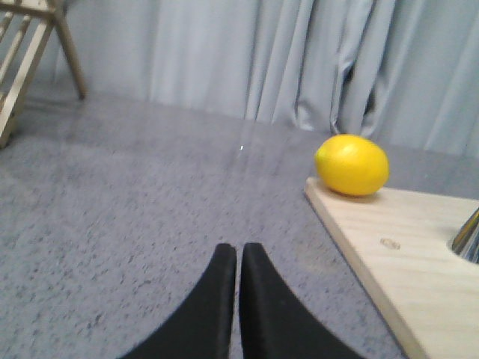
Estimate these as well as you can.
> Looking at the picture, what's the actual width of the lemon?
7.7cm
